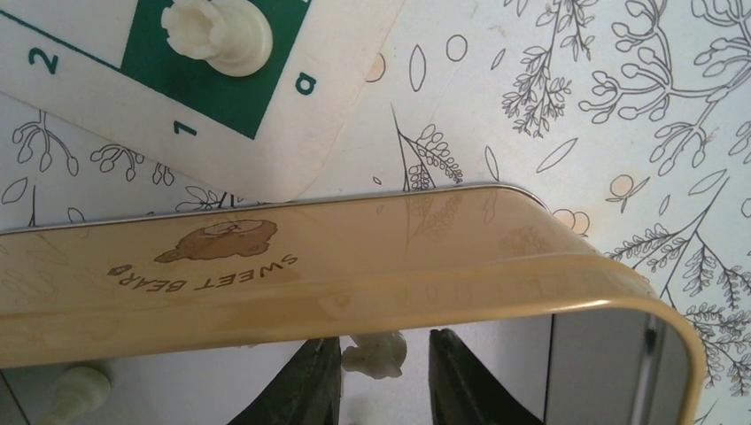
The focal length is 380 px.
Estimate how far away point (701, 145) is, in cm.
11.0
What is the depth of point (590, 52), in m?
0.100
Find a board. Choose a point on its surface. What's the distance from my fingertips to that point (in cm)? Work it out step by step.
Where the fingertips would meet: pixel (384, 350), depth ≈ 9.5 cm
Board: pixel (241, 130), depth ≈ 10.3 cm
Ahead = object depth − fingertip depth = 10.3 − 9.5 = 0.8 cm
Right of the fingertips ≈ -3.8 cm
Down from the fingertips ≈ -5.6 cm
Total distance = √(ahead² + right² + down²) = √(0.8² + (-3.8)² + (-5.6)²) = 6.8 cm
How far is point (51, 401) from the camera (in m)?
0.117
